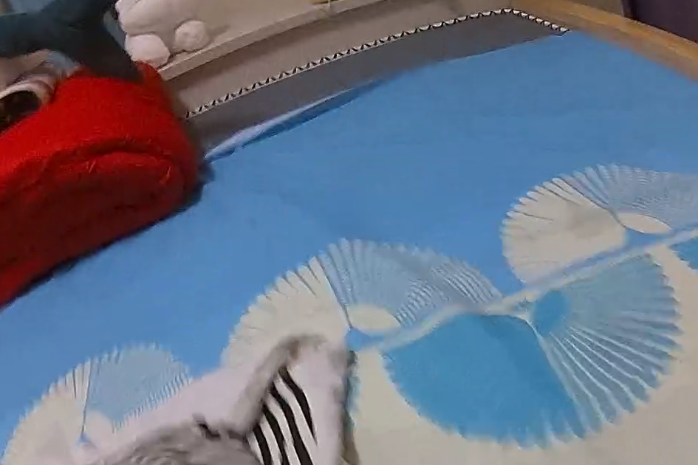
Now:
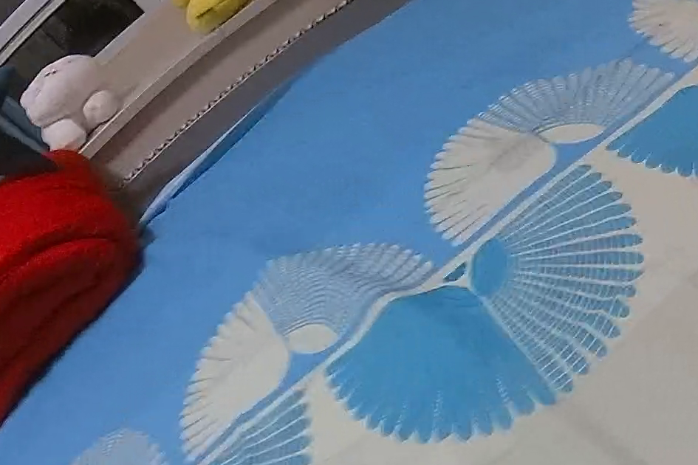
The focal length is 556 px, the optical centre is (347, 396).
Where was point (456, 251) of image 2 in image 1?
[522, 288]
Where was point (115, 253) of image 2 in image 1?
[177, 179]
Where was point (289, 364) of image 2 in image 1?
[347, 337]
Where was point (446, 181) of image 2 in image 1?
[524, 224]
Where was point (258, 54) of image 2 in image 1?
[356, 40]
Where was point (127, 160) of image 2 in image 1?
[199, 94]
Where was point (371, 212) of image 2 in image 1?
[449, 229]
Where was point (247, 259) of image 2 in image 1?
[316, 229]
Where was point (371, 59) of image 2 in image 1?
[471, 87]
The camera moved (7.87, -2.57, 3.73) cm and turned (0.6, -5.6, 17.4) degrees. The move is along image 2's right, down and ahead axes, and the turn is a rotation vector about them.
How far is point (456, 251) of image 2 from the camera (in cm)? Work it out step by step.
Same point in image 1: (522, 288)
Lens distortion: too large to triangulate
Depth ≈ 40.7 cm
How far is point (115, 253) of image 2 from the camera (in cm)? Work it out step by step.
Same point in image 1: (177, 179)
Lens distortion: too large to triangulate
Depth ≈ 75.8 cm
